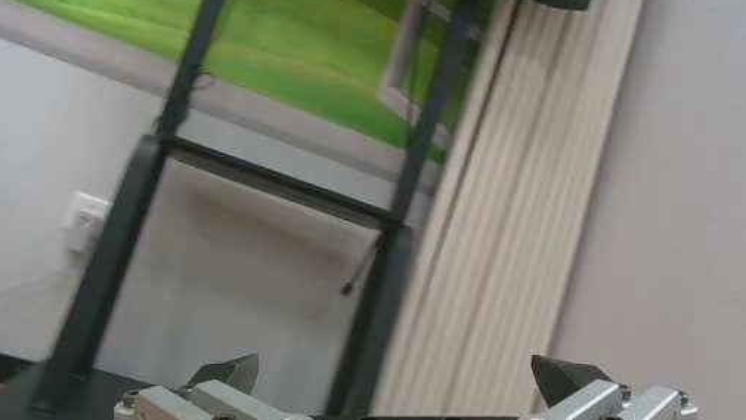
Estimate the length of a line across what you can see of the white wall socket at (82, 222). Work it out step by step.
True size ≈ 12.0 cm
Opposite edges: (74, 250), (91, 197)
Size in the image = √((91 - 74)² + (250 - 197)²) = 56 px
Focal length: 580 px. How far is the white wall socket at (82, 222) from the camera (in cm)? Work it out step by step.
Distance from the camera = focal length × true size / size in the image = 580 × 12.0 / 56 = 124.3 cm
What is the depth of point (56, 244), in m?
1.24
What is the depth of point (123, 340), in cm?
126.7
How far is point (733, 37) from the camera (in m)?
1.16
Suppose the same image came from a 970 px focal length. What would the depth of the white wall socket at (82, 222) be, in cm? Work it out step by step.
Distance from the camera = focal length × true size / size in the image = 970 × 12.0 / 56 = 207.9 cm
